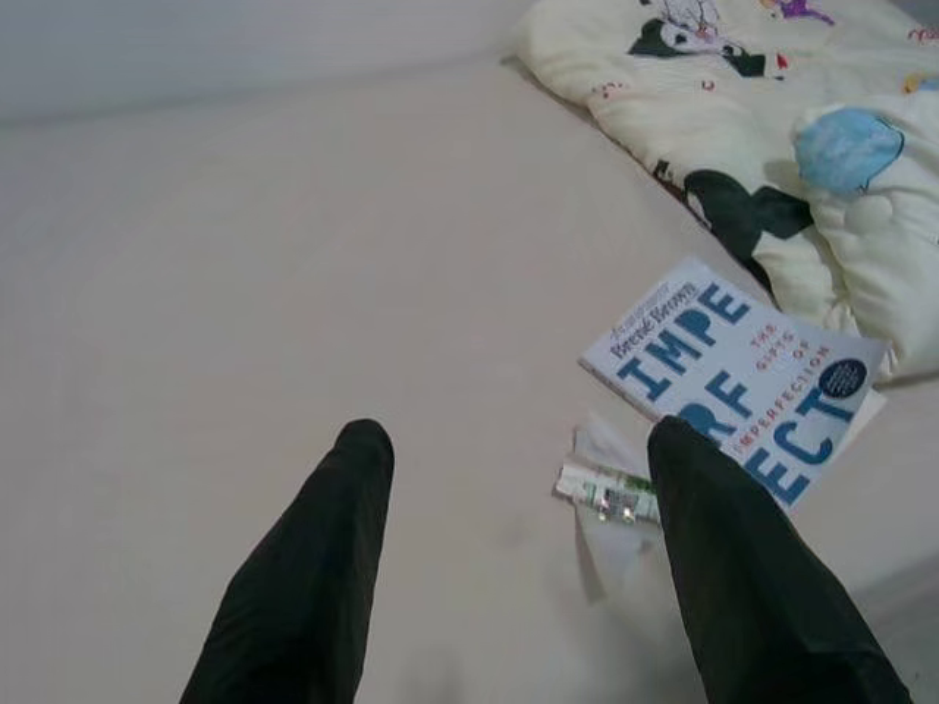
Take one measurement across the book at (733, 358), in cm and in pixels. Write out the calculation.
True size ≈ 18.0 cm
Opposite edges: (644, 299), (846, 432)
Size in pixels = √((846 - 644)² + (432 - 299)²) = 242 px
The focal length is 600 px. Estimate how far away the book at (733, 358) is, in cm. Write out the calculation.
Depth = focal length · true size / size in pixels = 600 · 18.0 / 242 = 44.6 cm
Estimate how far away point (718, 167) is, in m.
0.598
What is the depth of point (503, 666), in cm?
34.8
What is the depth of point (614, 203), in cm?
64.0
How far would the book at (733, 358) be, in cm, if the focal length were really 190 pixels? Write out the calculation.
Depth = focal length · true size / size in pixels = 190 · 18.0 / 242 = 14.1 cm
